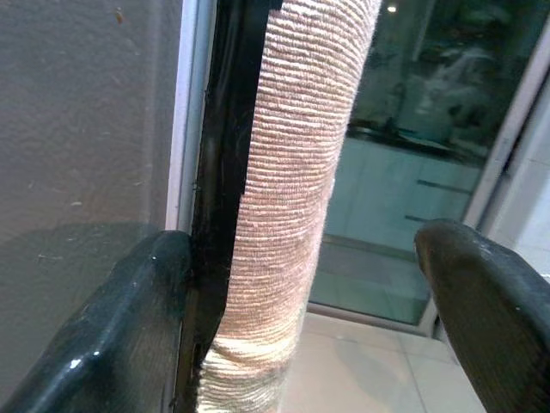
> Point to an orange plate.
not in the image
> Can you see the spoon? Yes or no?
no
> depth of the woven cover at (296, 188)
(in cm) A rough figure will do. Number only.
9
